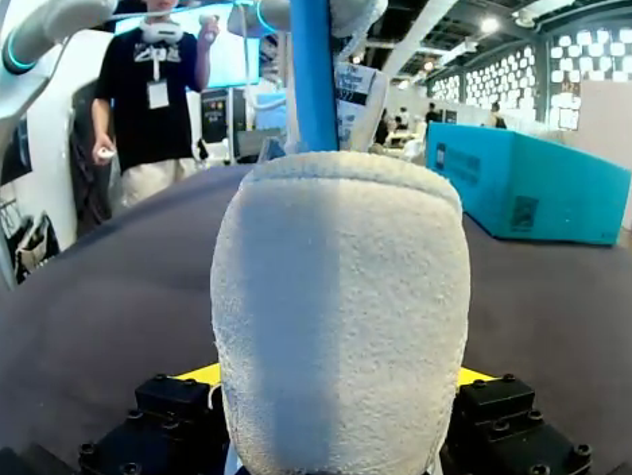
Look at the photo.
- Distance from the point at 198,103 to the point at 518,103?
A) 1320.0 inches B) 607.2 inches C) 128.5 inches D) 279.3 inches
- D
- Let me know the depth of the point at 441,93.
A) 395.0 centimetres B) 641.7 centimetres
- B
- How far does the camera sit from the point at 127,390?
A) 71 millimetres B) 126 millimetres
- B
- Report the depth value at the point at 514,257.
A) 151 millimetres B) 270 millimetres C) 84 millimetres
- B
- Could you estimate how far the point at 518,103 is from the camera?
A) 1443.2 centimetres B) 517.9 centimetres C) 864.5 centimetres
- B
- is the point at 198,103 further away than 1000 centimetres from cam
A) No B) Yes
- A
